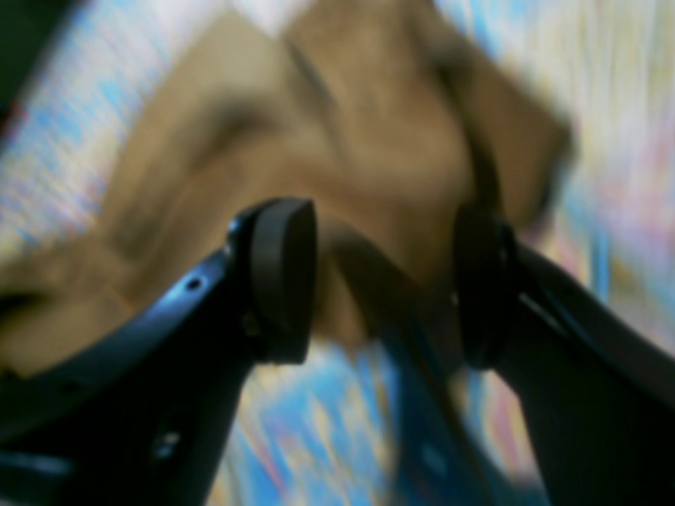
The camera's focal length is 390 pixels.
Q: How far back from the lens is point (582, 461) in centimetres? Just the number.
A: 6.2
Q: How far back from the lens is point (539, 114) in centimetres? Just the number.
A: 15.0
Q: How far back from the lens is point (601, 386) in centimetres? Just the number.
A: 5.7
